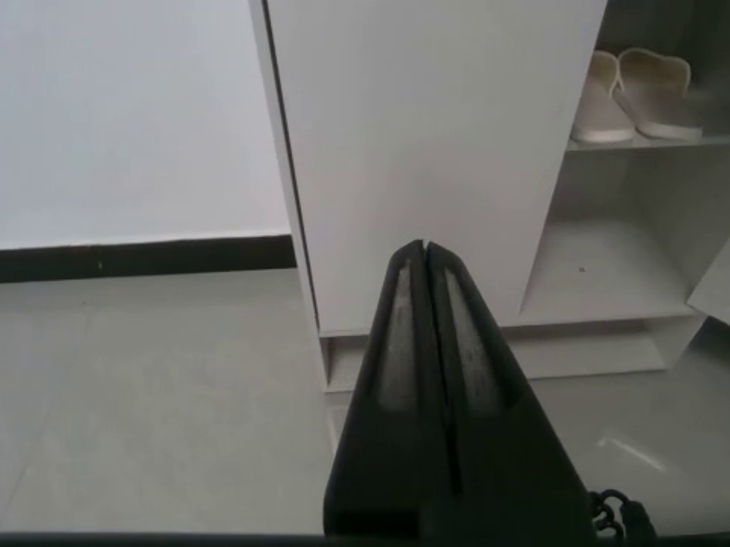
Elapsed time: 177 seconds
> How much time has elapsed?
177 seconds have elapsed.
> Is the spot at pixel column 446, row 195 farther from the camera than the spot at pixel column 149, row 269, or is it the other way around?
The spot at pixel column 149, row 269.
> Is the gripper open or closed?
The gripper is closed.
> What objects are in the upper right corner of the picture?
A pair of light-coloured slippers
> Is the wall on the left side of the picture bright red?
No, the wall on the left is white.
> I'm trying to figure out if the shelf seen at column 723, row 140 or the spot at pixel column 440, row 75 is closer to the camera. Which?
The spot at pixel column 440, row 75.
